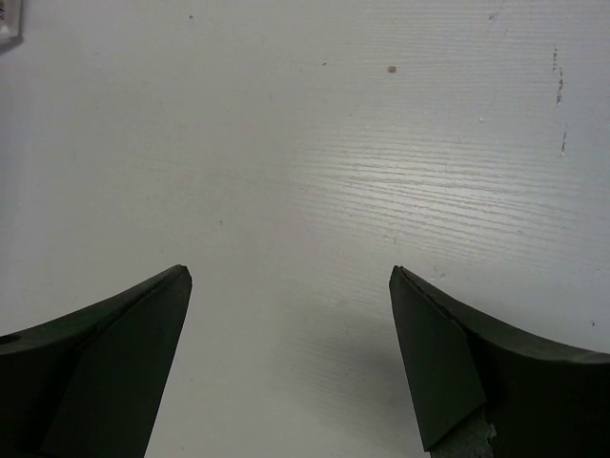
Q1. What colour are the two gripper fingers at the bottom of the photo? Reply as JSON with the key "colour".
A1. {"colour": "black"}

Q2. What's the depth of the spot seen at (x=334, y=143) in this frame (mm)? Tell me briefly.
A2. I'd estimate 293 mm.

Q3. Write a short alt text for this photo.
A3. Open gripper above a scuffed pale surface

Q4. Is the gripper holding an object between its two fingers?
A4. No, nothing is held.

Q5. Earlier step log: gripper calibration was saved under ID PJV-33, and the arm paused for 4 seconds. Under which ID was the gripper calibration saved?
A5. PJV-33

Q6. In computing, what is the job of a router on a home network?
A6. A router passes data between the devices on the home network and the internet.

